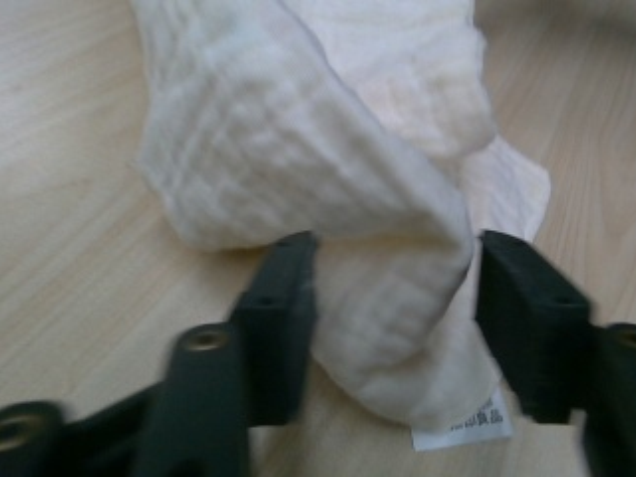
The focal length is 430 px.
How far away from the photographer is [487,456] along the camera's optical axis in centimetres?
11.3

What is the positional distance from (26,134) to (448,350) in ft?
0.513

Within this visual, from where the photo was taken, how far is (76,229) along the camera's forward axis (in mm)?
138

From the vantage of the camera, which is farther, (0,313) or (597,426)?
(0,313)

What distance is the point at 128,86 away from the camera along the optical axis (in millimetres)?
177

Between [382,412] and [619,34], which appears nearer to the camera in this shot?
[382,412]

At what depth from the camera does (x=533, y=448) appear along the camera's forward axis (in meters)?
0.115

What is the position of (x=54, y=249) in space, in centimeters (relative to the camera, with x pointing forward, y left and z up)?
(13.4, 7.7, -0.3)

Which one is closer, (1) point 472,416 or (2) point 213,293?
(1) point 472,416

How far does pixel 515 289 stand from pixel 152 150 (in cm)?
10.4

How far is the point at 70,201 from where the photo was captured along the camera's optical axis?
14.4cm

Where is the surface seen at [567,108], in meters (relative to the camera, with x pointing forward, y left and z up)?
(0.206, -0.125, 0.066)

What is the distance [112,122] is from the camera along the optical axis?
0.165 m

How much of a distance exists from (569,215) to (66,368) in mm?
178

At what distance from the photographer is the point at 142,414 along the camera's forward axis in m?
0.065

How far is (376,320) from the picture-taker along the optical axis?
0.306 feet

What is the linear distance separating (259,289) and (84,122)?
4.89 inches

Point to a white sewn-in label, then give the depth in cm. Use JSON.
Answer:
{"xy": [462, 428], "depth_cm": 11.2}
